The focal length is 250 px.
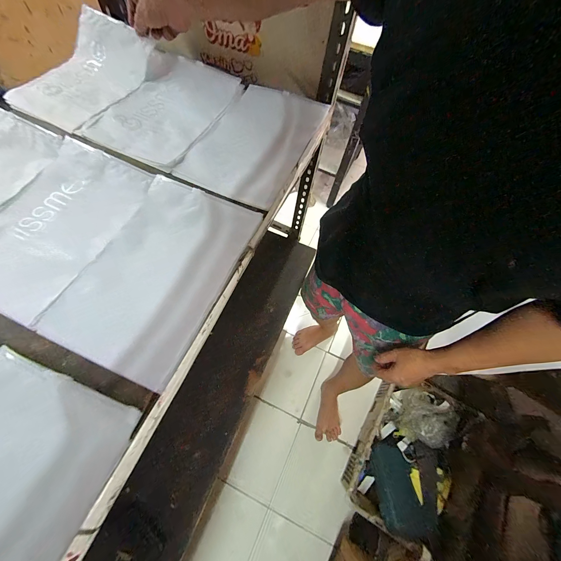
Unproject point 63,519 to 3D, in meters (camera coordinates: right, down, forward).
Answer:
(-0.191, 0.210, 0.222)

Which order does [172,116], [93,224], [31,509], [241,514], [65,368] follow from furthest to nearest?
1. [241,514]
2. [172,116]
3. [93,224]
4. [65,368]
5. [31,509]

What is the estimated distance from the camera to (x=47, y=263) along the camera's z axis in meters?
0.334

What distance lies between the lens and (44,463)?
9.40 inches

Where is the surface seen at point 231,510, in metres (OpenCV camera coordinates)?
(-0.206, 0.961, 1.057)

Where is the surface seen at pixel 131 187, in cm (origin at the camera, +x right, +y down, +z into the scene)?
(-22.5, -14.0, 38.1)

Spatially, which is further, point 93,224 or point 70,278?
point 93,224

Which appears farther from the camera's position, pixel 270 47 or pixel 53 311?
pixel 270 47

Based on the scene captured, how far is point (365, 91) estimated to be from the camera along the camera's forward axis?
3.102 ft

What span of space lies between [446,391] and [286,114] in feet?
3.689

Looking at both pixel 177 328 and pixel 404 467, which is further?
pixel 404 467

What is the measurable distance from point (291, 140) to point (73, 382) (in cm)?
46.0

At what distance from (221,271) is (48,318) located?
20.8 cm

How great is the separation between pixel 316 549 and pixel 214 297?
43.46 inches

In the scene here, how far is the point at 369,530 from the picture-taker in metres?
0.932

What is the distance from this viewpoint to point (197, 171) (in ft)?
1.346

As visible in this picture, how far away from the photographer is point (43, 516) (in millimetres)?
223

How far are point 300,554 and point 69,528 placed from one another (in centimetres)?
102.8

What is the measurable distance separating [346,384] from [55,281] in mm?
852

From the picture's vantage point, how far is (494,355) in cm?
39.6

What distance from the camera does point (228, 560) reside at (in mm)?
927

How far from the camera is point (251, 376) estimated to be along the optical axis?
25.09 inches

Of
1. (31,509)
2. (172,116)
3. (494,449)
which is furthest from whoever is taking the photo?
(494,449)
